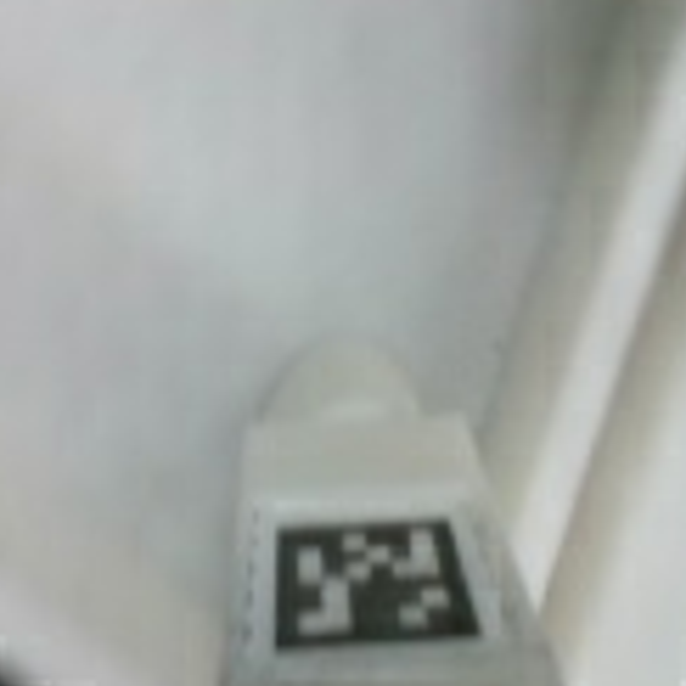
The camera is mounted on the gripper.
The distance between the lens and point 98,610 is 132 mm.
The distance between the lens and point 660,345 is 127 mm.
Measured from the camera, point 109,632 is 129 mm away.
